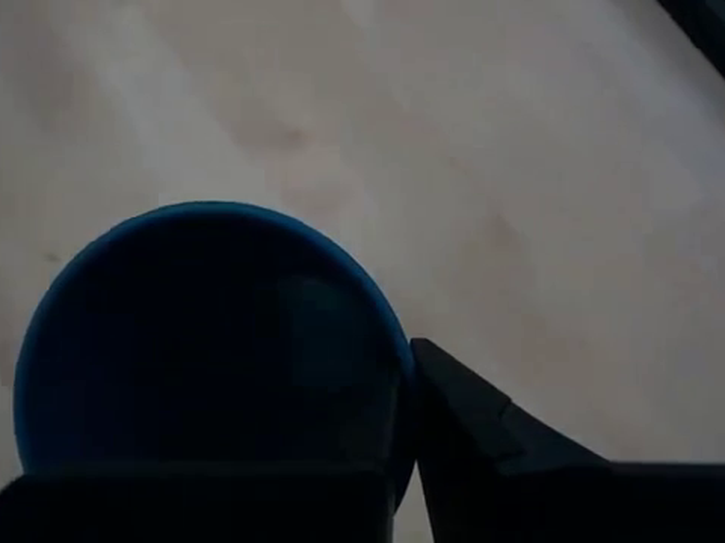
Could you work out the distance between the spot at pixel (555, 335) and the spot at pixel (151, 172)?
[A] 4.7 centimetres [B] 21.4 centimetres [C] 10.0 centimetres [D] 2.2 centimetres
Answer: B
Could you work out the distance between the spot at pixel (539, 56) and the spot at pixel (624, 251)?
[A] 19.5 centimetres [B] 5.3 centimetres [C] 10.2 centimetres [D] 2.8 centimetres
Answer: C
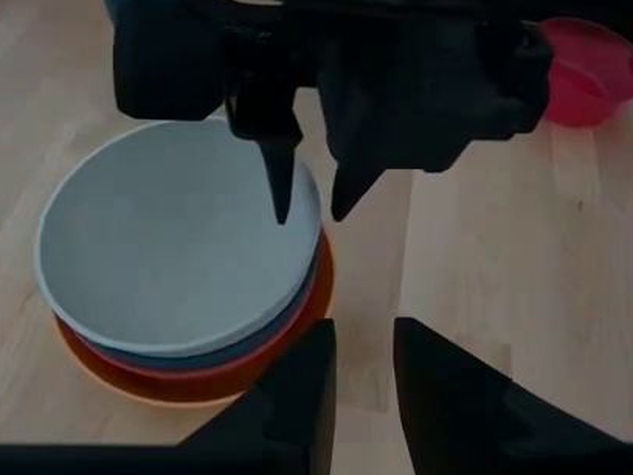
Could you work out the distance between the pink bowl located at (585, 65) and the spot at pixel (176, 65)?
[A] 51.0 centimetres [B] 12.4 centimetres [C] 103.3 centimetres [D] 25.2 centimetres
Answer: A
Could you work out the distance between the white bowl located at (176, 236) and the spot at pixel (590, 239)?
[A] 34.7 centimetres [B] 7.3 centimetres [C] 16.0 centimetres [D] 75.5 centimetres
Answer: A
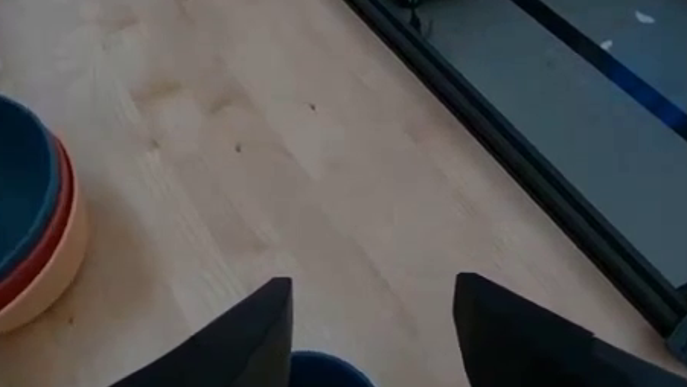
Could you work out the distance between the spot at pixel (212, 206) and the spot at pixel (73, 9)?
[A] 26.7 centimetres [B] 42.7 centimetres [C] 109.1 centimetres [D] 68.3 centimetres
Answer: A
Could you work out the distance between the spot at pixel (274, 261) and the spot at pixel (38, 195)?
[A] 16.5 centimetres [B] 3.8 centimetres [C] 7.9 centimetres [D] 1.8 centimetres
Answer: A
